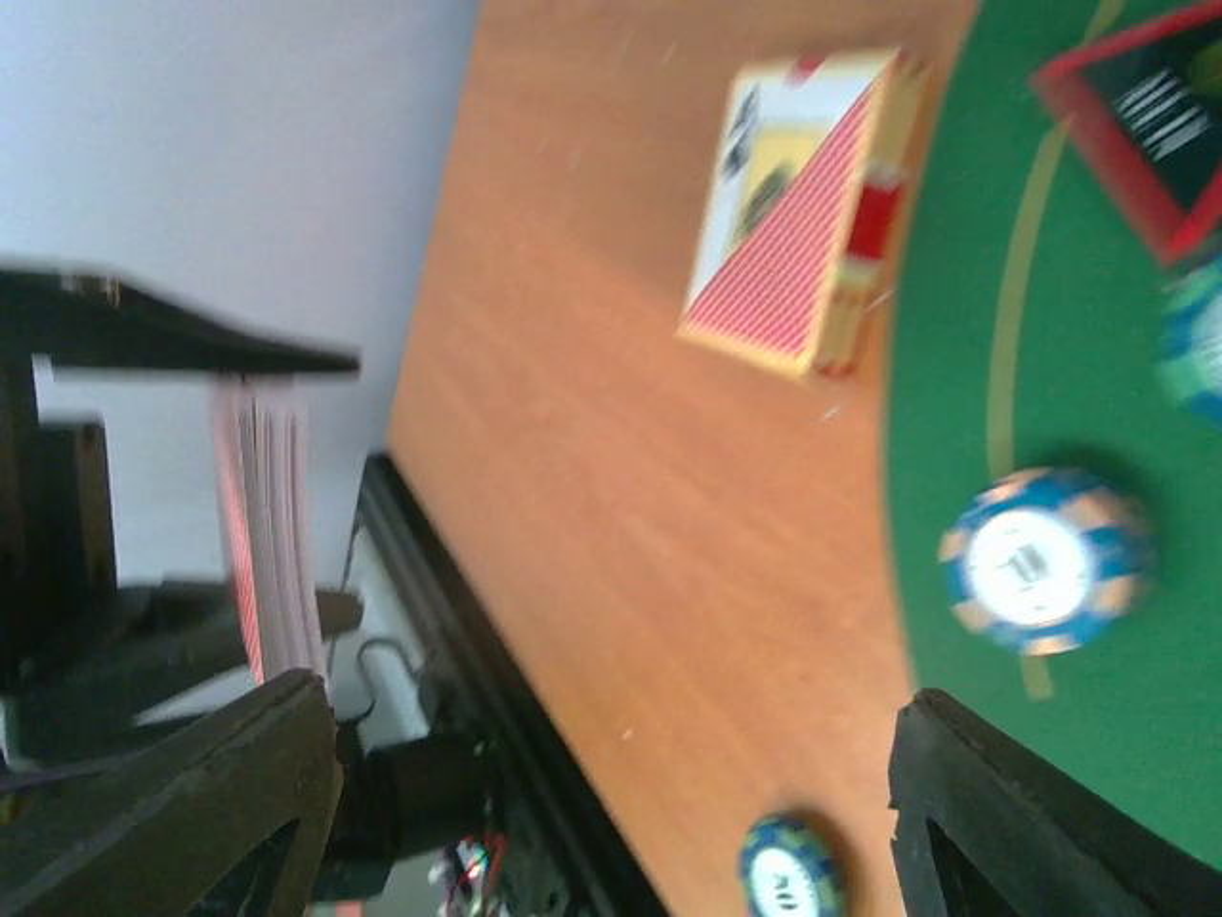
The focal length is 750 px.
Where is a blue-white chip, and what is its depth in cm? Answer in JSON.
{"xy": [1045, 558], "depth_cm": 17.1}
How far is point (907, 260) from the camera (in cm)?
22.1
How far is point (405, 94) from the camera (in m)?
0.507
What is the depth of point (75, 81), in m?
0.423
